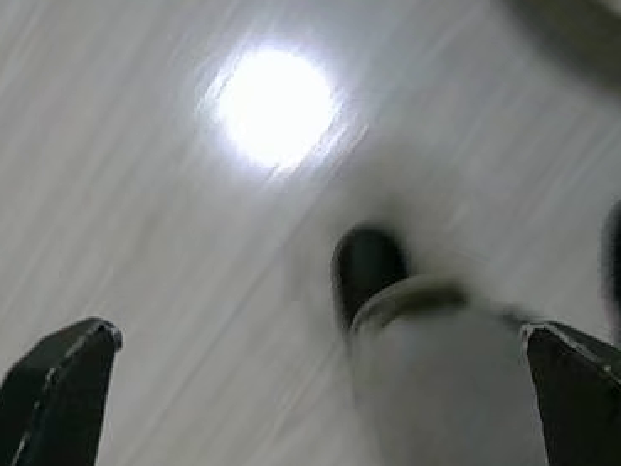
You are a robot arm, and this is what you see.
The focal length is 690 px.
[request] Work out how far the surface at (224, 276) is from the camera's viewpoint.
[reply] 64.8 centimetres
[request] Under 30 centimetres from the camera, the surface at (103, 31)? Reply YES or NO.
[reply] NO
[request] How far is the surface at (270, 389) from where the picture was taken?
[reply] 65.5 centimetres
[request] depth of the surface at (167, 150)
[reply] 63.8 centimetres
[request] Quick one: depth of the surface at (571, 125)?
[reply] 62.4 centimetres
[request] Give me the depth of the surface at (199, 236).
[reply] 64.5 centimetres
[request] How far apart are the surface at (270, 389) and the surface at (199, 236) in real space, point to point?
[reply] 16.3 centimetres
